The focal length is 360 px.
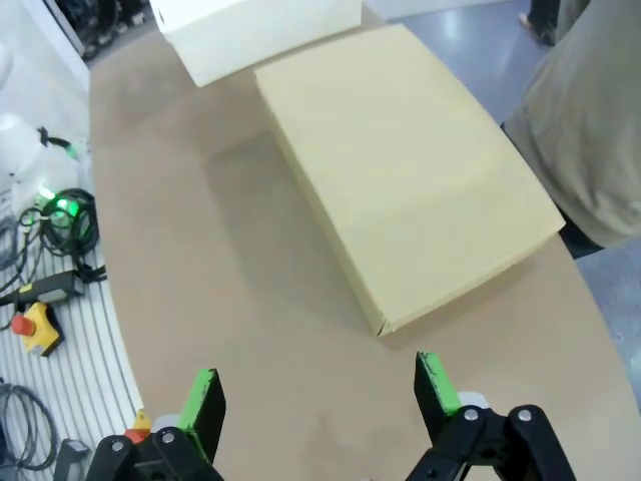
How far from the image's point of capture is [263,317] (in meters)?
0.43

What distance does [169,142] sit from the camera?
21.26 inches

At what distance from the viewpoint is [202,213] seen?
0.49 meters

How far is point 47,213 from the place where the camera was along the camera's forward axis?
2.005 feet

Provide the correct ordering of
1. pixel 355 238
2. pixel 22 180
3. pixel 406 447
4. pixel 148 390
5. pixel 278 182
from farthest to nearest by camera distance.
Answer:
1. pixel 22 180
2. pixel 278 182
3. pixel 148 390
4. pixel 406 447
5. pixel 355 238

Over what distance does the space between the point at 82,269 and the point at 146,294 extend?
289 millimetres

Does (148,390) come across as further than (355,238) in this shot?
Yes

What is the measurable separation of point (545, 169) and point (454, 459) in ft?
1.98

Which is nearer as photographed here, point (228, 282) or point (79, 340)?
point (228, 282)

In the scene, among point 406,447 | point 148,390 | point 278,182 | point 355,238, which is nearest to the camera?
point 355,238

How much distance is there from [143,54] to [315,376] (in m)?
0.72

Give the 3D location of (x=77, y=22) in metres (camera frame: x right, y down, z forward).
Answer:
(-2.412, -2.287, 2.541)

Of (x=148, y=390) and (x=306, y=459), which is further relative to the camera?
(x=148, y=390)

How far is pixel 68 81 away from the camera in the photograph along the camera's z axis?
4.531ft

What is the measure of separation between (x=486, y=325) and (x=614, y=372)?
21.6 centimetres

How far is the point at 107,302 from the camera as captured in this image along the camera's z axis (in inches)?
23.71

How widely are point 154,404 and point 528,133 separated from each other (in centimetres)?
72.7

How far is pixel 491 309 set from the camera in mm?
407

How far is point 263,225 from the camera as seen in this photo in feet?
1.55

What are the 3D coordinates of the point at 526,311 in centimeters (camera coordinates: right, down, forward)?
(25.8, 7.4, 40.1)

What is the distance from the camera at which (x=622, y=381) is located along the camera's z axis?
1.145 ft

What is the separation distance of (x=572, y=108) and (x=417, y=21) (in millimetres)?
2031

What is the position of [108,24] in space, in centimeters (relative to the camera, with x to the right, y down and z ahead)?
(-182.3, -196.6, 234.8)
